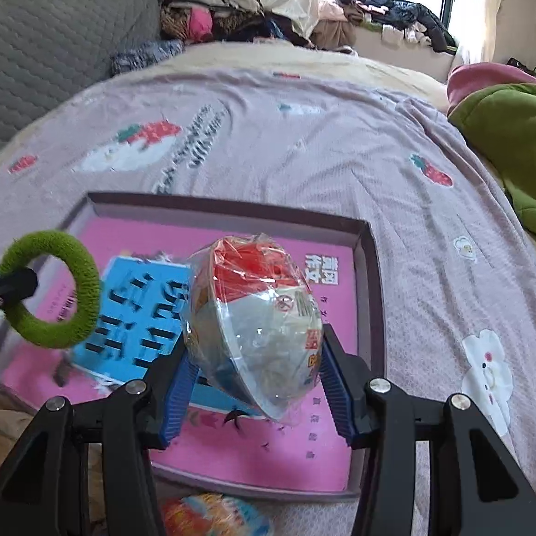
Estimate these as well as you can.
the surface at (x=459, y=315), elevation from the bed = 0.000m
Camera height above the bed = 0.198m
